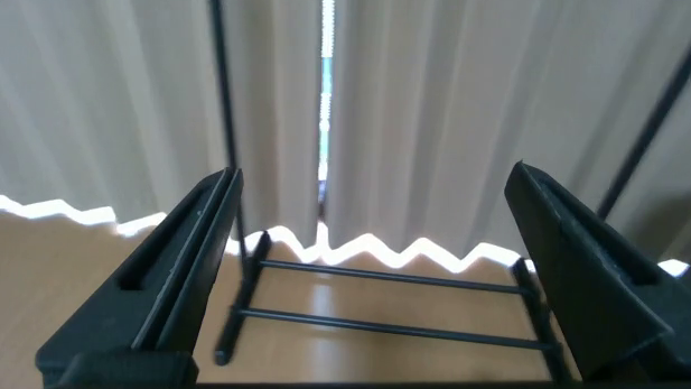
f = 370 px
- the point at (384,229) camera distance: 102.8 centimeters
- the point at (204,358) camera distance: 78.6 centimeters
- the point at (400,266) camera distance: 103.2 centimeters
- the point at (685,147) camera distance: 81.3 centimeters
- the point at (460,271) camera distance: 102.4 centimeters
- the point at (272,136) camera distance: 91.9 centimeters
